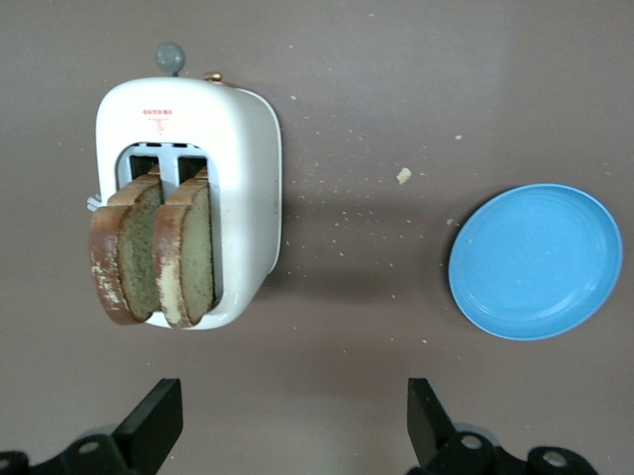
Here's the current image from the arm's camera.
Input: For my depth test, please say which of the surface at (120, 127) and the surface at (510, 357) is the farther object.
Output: surface at (510, 357)
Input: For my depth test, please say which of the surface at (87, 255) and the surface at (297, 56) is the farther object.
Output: surface at (87, 255)
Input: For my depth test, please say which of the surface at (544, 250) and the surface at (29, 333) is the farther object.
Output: surface at (29, 333)
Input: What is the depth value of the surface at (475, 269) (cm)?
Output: 47.8
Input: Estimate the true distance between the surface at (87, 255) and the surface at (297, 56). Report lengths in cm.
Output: 37.9
